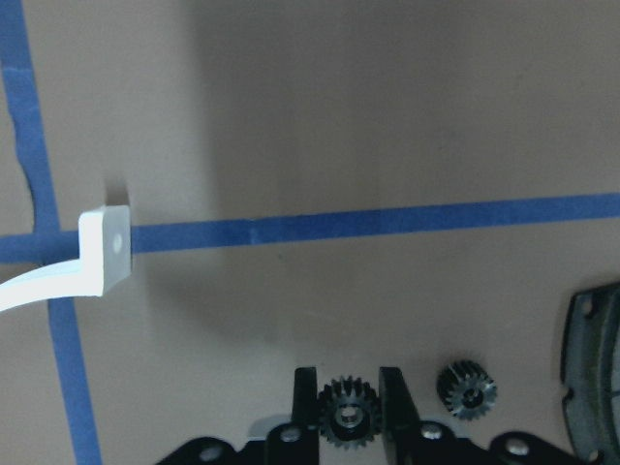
Question: Quick one: depth of the small dark bearing gear near (349, 414)? Tell me briefly.
Answer: Depth: 5.8 inches.

Question: From the small dark bearing gear near (349, 414), how far is the point at (119, 408)? Tell me briefly.
Answer: Estimated: 3.6 inches.

Question: Work out how far the point at (424, 256) is from the point at (61, 136). Tell me briefly.
Answer: That's roughly 5.4 inches.

Question: Compute the depth of the point at (542, 345) in camera coordinates. Tell me briefly.
Answer: The point at (542, 345) sits about 7.5 inches away.

Question: Give me the depth of the point at (119, 408). Tell me briefly.
Answer: Estimated at 6.9 inches.

Question: At what distance from the camera does the point at (424, 256) appear? Tell me briefly.
Answer: Close to 6.9 inches.

